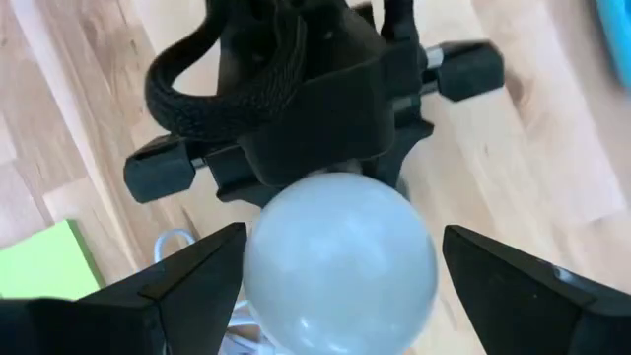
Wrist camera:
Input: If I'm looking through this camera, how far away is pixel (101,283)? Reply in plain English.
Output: The distance between the lens and pixel (101,283) is 24.4 cm.
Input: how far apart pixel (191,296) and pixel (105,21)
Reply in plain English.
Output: The direct distance between pixel (191,296) and pixel (105,21) works out to 25.6 cm.
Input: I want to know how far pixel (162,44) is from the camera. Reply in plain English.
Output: Pixel (162,44) lies at roughly 23.3 cm from the camera.
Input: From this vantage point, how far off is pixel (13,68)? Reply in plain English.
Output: Relative to the camera, pixel (13,68) sits at a depth of 24.1 cm.
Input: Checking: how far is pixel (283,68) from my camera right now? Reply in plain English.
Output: In this image, the depth of pixel (283,68) is roughly 7.5 cm.
